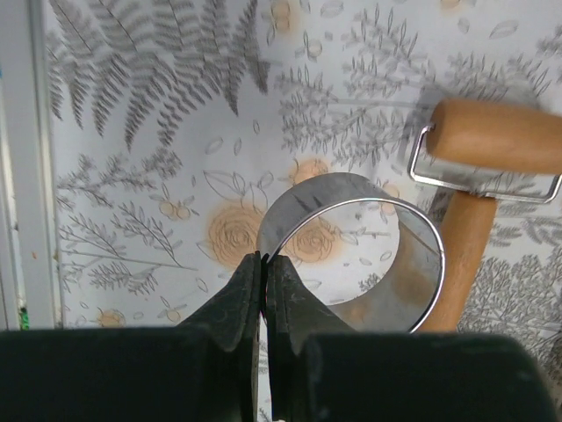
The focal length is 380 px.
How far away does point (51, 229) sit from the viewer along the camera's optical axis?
0.792 ft

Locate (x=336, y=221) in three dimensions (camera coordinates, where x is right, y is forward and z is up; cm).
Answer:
(3.2, 21.7, -0.6)

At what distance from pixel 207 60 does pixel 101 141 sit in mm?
79

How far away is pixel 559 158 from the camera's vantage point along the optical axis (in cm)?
16.4

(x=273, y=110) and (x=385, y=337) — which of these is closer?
(x=385, y=337)

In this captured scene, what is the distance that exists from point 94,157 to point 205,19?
10.2cm

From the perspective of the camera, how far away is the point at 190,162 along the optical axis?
0.215 metres

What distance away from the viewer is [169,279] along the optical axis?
243mm

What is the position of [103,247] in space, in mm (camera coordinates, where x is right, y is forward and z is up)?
(-115, 241, -24)

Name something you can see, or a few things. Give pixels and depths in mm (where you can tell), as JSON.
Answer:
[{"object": "wooden roller", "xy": [502, 146], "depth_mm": 165}, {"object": "ring cutter", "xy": [353, 250]}]

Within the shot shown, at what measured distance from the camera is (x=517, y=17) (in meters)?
0.173

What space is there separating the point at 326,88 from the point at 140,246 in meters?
0.147

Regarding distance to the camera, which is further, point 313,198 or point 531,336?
point 531,336

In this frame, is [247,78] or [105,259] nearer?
[247,78]

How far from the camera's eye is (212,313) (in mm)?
85

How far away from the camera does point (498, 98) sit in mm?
185

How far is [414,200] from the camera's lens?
0.207m

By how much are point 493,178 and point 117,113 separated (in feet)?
0.680
